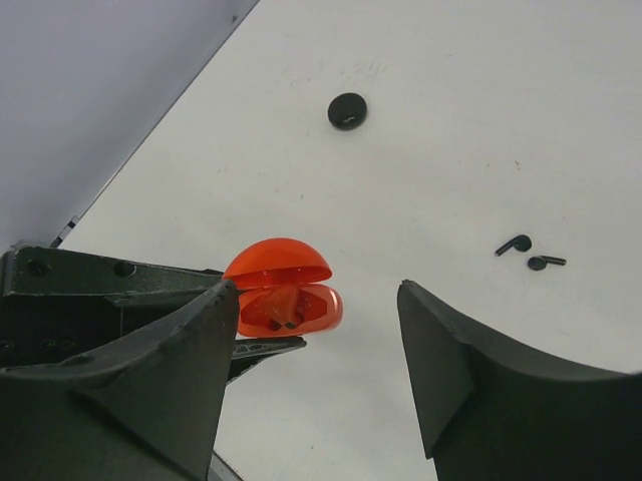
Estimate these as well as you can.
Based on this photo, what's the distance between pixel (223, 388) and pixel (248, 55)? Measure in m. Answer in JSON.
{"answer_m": 0.584}
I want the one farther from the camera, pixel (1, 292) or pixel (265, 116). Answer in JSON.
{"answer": "pixel (265, 116)"}
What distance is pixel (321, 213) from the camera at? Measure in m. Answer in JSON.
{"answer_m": 0.449}
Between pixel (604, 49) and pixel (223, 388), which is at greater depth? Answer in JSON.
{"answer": "pixel (604, 49)"}
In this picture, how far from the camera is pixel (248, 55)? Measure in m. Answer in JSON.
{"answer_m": 0.597}
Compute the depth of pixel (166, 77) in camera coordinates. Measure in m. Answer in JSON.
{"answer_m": 0.669}
